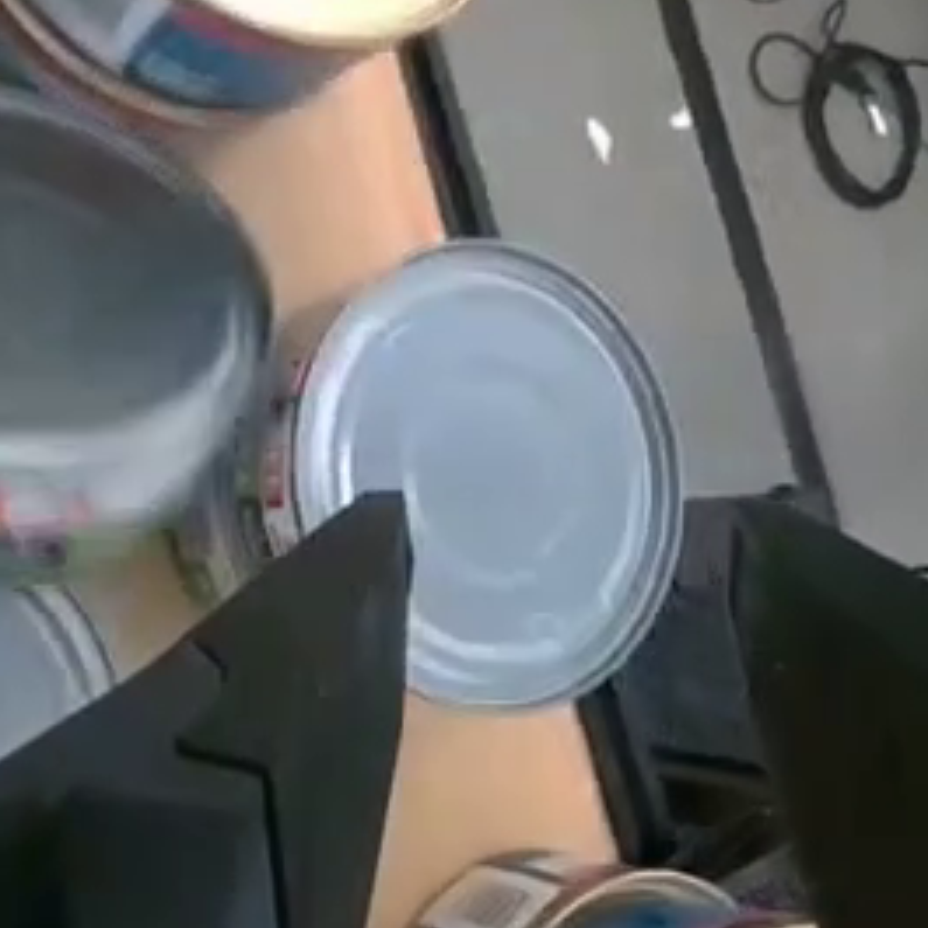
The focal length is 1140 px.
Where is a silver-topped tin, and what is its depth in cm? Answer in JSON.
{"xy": [488, 467], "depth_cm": 20.5}
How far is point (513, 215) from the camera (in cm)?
141.5
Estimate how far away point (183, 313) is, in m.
0.192
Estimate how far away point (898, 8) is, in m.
2.007
